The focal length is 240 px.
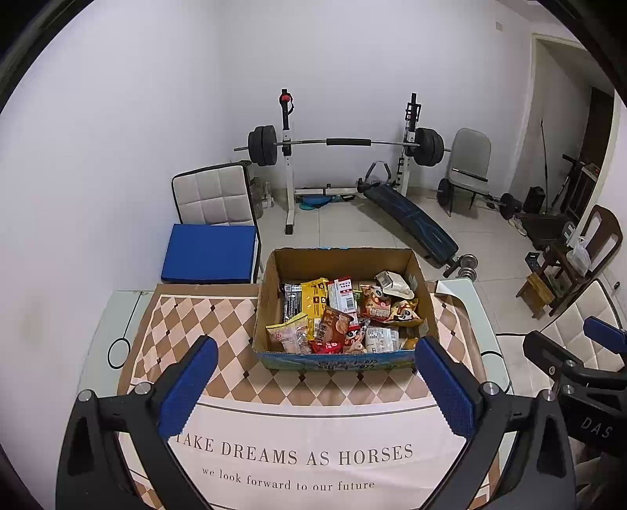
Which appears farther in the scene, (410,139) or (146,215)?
(410,139)

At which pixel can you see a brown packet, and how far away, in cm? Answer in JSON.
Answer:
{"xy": [333, 326], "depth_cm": 47.9}

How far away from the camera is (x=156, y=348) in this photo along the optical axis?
48.9 cm

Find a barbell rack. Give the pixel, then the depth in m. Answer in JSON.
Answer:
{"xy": [345, 142], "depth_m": 1.623}

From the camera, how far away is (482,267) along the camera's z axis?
1595 mm

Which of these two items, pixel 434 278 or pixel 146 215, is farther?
pixel 434 278

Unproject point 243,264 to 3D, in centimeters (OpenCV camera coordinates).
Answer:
(-31.0, -0.4, 101.0)

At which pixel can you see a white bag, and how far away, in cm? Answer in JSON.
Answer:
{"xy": [396, 285], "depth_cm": 50.8}

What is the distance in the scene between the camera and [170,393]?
0.220 ft

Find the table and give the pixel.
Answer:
(106,314)

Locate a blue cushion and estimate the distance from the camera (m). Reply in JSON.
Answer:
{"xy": [210, 255], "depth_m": 1.001}

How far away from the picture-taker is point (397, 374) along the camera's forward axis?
1.469ft

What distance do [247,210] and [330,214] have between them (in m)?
1.12

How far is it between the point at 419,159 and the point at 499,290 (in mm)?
1203

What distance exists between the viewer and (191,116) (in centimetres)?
105.0

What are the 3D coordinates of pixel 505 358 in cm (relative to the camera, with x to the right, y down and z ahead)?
(75.3, 37.0, 67.4)

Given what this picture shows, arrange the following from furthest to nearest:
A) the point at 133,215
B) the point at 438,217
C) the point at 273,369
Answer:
the point at 438,217
the point at 133,215
the point at 273,369

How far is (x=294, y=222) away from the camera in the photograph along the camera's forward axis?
6.670 feet

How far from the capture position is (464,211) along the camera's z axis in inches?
84.21

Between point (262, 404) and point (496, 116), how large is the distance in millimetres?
2824

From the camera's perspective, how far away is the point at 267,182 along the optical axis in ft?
6.97

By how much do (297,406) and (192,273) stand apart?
0.77m

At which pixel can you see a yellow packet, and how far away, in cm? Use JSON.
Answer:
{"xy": [316, 300], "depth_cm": 53.4}
